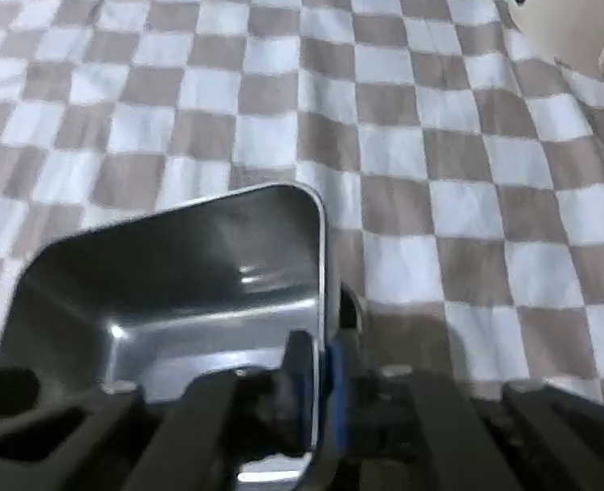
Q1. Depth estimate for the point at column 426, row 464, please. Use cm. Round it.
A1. 7cm

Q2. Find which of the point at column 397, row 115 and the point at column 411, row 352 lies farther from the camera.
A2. the point at column 397, row 115

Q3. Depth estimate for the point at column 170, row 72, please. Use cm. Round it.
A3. 38cm

